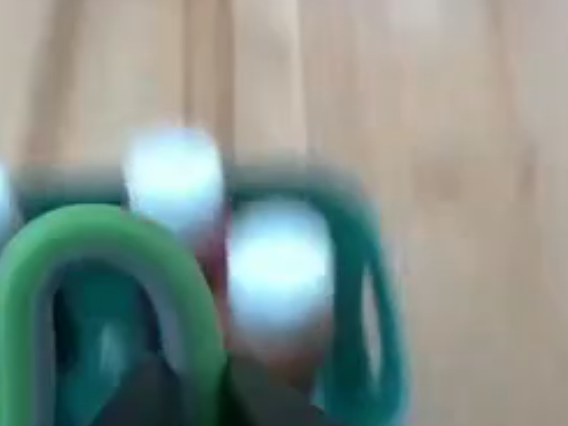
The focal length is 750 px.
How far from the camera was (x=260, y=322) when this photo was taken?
197mm

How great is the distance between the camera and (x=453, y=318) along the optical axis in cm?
29.7

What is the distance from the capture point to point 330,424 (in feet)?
0.274

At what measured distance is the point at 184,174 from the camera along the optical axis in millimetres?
202

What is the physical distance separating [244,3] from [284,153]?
3.96 inches

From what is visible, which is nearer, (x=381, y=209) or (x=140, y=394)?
(x=140, y=394)

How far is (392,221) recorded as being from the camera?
321 millimetres

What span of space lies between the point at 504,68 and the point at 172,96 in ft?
0.498

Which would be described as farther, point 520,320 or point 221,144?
point 221,144

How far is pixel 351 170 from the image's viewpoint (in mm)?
335

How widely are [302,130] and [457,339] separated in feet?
0.375

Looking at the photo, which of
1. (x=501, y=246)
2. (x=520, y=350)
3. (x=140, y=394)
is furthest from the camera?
(x=501, y=246)

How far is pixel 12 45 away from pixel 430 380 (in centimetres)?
25.7

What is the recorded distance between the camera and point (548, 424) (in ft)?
0.906

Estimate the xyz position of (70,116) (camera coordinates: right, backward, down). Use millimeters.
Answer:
(-101, -346, -46)

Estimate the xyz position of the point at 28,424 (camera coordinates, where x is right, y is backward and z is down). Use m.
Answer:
(-0.032, -0.089, 0.027)

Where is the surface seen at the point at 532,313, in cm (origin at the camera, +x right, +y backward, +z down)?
(8.9, -30.0, 3.8)

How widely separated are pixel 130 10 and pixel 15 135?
0.097 metres

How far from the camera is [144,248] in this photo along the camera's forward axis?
0.311 feet

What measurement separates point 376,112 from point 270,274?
18.4cm

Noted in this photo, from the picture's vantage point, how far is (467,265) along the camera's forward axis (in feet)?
1.022

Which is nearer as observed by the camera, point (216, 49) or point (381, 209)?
point (381, 209)

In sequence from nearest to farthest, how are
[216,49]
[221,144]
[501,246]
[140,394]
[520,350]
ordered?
[140,394], [520,350], [501,246], [221,144], [216,49]
